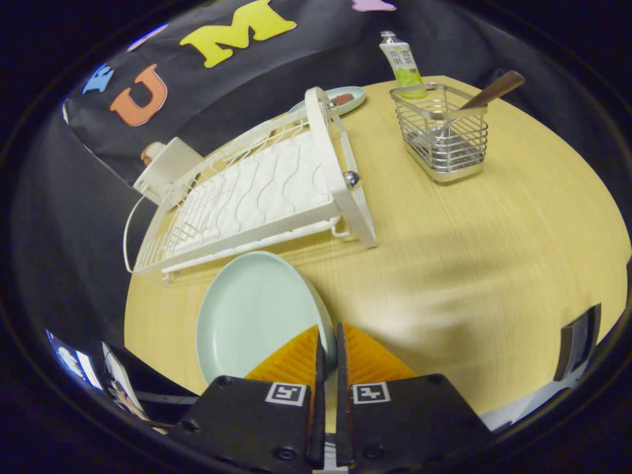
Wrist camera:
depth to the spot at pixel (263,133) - 29.2 centimeters
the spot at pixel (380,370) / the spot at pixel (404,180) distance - 22.9 centimeters
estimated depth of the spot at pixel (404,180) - 23.2 centimeters
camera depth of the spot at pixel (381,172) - 25.3 centimeters
